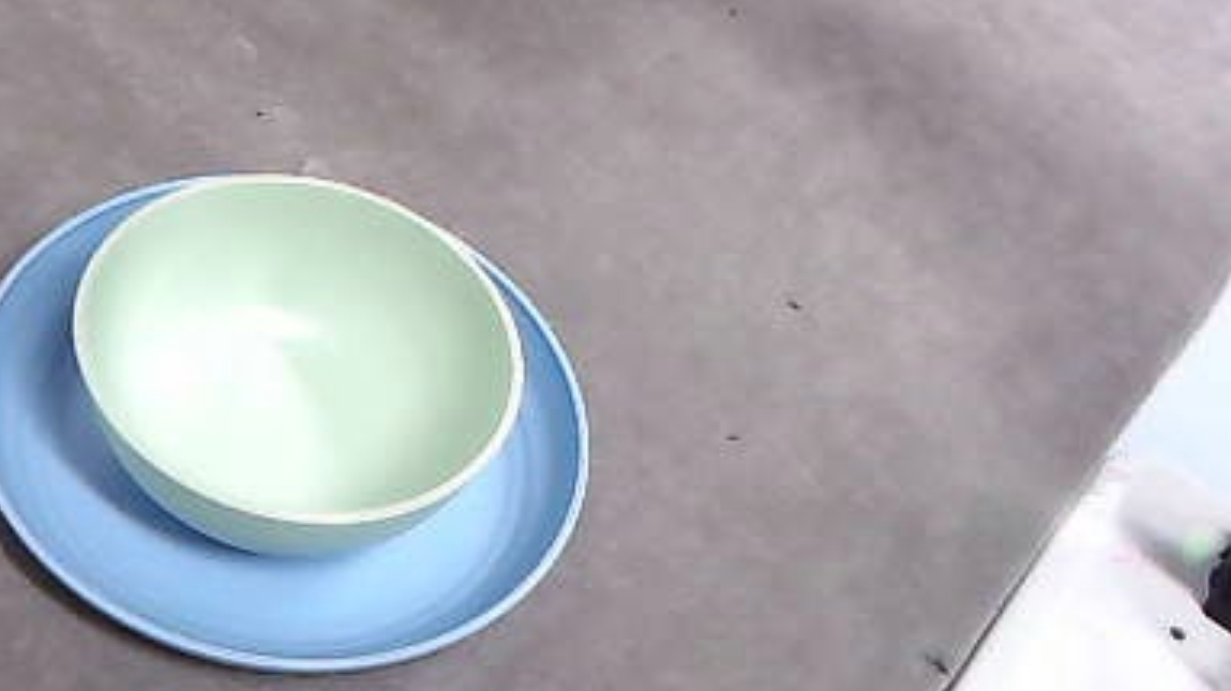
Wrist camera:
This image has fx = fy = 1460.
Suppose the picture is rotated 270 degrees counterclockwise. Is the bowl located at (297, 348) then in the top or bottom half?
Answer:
top
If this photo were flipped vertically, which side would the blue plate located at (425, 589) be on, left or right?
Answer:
left
